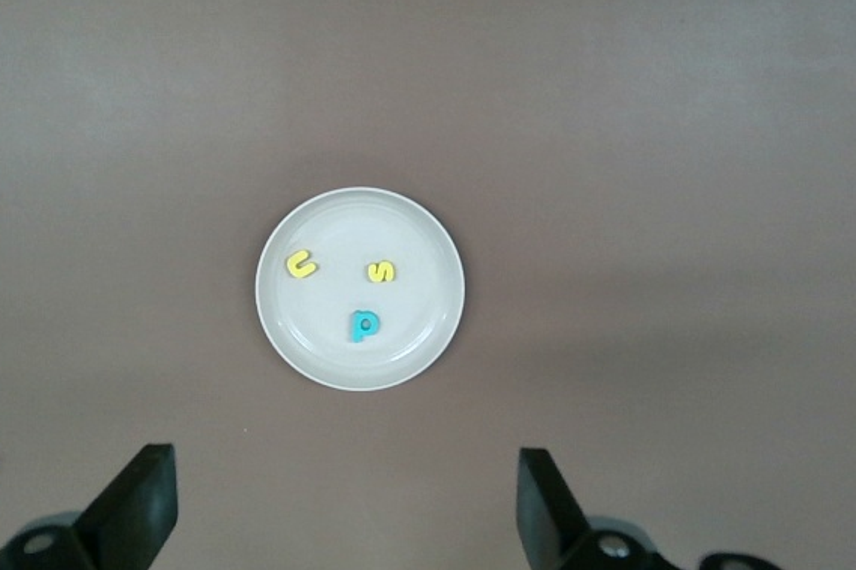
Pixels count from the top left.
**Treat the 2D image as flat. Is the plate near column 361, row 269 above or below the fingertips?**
above

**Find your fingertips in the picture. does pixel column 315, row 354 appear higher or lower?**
higher

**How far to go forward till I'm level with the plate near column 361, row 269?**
~40.5 centimetres

